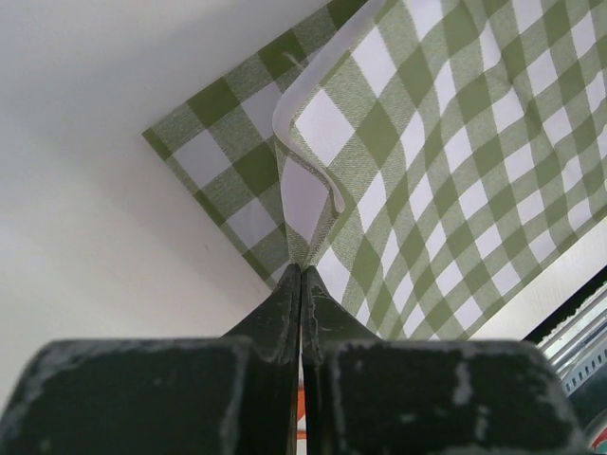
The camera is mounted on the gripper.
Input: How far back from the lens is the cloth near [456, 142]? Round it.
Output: 26cm.
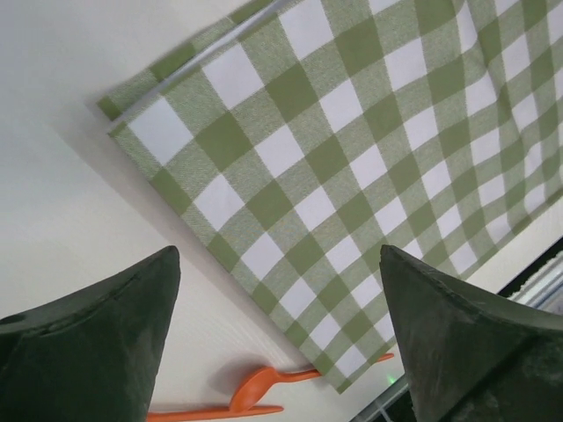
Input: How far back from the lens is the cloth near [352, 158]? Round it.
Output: 23cm.
